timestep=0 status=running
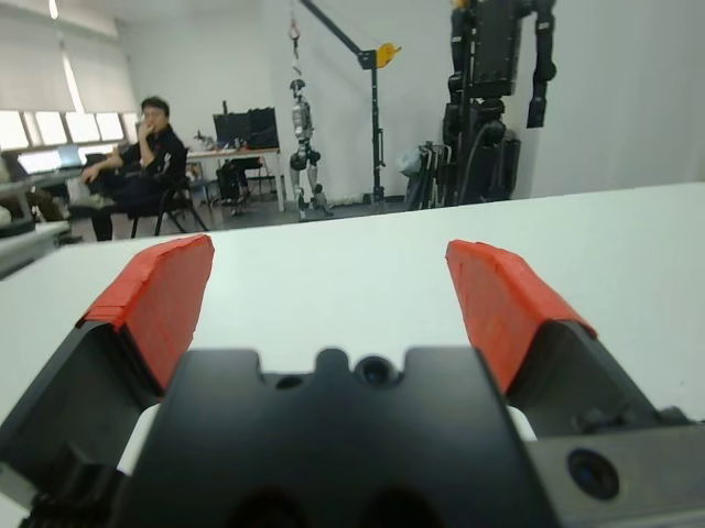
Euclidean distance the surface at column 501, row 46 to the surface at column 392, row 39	183.2 centimetres
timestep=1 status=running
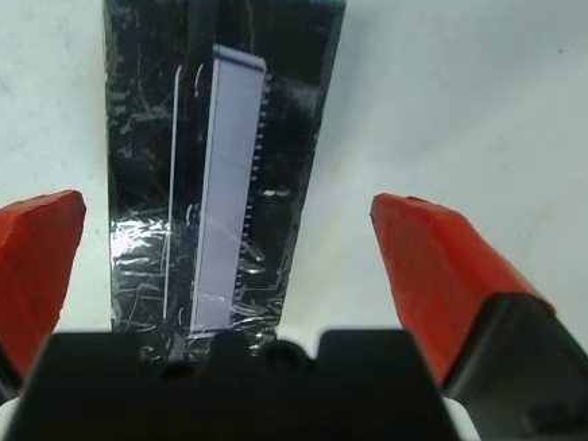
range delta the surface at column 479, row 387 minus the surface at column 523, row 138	-7.8 centimetres
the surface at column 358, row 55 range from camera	14.5 centimetres
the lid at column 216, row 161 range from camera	11.5 centimetres
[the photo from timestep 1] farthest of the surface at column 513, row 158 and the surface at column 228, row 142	the surface at column 513, row 158
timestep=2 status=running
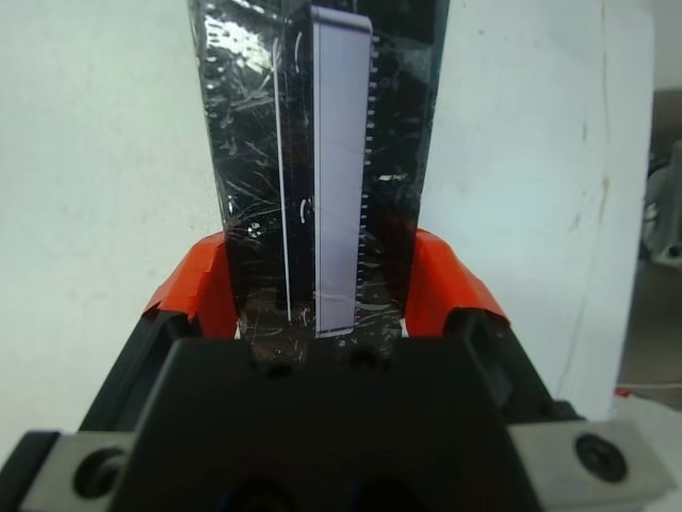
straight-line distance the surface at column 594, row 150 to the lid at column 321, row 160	22.5 centimetres
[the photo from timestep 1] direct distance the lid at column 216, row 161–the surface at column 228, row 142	0.6 centimetres
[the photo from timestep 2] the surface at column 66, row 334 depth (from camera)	13.6 centimetres
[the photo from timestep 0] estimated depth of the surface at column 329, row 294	41.9 centimetres
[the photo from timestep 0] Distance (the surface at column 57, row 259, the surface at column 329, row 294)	57.6 centimetres
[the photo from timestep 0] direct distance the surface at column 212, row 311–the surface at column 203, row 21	483.3 centimetres
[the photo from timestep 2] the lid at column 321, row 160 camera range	9.0 centimetres
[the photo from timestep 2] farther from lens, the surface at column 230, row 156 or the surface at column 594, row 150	the surface at column 594, row 150
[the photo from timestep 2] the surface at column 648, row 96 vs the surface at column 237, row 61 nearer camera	the surface at column 237, row 61
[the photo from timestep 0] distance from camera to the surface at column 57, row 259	63.9 centimetres
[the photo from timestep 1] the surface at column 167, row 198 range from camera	11.7 centimetres
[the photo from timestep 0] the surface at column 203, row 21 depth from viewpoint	387.5 centimetres
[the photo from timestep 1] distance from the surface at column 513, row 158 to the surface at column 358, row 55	7.1 centimetres
